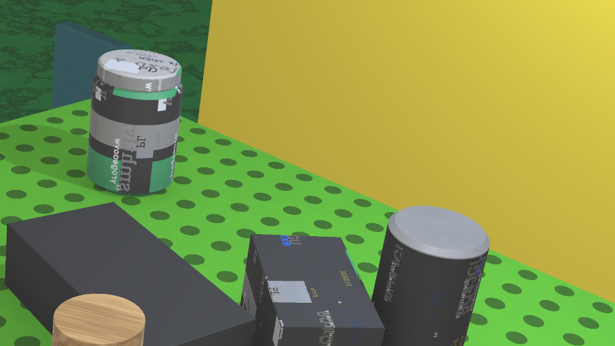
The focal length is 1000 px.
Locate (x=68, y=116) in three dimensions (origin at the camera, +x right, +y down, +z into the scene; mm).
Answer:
(-256, -61, 1067)

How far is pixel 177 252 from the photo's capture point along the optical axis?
841 mm

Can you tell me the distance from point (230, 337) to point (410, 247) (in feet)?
0.449

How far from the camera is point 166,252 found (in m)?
0.731

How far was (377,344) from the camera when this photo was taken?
66.9cm

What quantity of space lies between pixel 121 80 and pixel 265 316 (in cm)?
29.0

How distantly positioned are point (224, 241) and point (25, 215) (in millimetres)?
172

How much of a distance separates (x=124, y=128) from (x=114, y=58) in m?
0.068

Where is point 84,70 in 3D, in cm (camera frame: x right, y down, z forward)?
(-43.0, -19.8, 191.8)

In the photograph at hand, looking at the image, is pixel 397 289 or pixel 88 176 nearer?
pixel 397 289

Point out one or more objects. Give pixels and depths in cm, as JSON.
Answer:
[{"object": "box", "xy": [307, 294], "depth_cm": 68.7}, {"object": "jar", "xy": [134, 122], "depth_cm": 88.4}, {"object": "can", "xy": [429, 277], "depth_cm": 68.7}]

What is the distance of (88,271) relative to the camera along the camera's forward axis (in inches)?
27.17

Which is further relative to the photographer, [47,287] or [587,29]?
[587,29]

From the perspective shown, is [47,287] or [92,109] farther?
[92,109]

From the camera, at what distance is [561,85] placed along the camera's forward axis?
3.383 ft

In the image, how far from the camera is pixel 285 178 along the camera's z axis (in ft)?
3.317

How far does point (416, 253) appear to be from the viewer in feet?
2.246

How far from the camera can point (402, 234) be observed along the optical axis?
69.4cm
